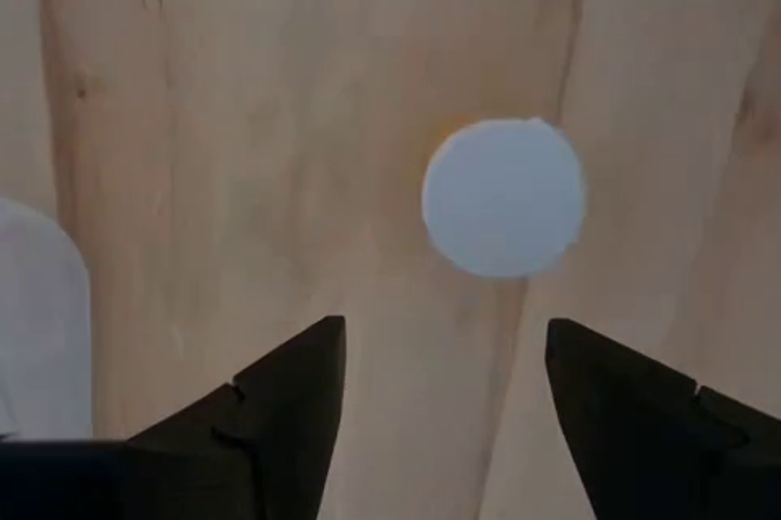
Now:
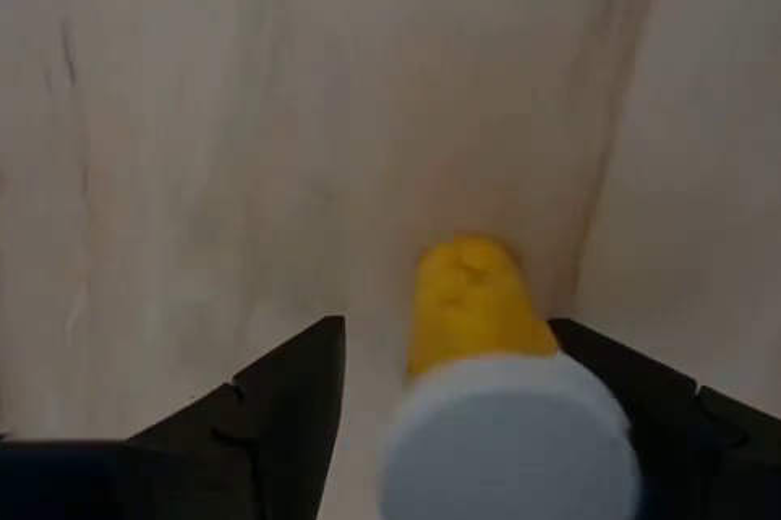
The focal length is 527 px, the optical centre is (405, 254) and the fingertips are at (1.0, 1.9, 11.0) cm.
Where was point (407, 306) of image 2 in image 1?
[419, 210]
